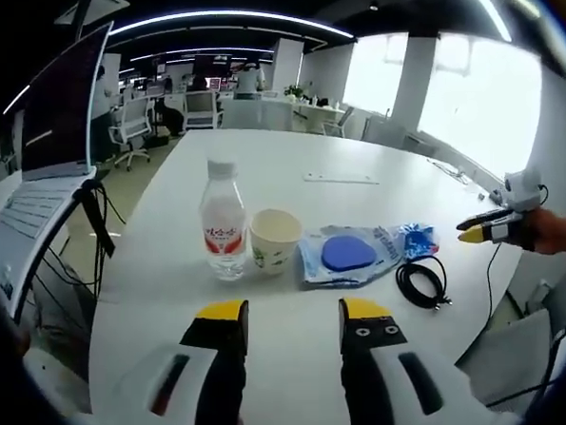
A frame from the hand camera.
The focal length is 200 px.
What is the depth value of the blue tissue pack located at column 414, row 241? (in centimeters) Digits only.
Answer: 37.6
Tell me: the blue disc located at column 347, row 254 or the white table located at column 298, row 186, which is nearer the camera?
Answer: blue disc
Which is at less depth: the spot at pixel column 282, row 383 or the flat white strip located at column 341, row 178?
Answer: spot at pixel column 282, row 383
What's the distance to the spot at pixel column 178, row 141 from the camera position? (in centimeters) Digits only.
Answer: 306.1
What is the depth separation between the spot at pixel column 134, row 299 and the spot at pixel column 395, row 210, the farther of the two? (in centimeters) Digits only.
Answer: 30.2
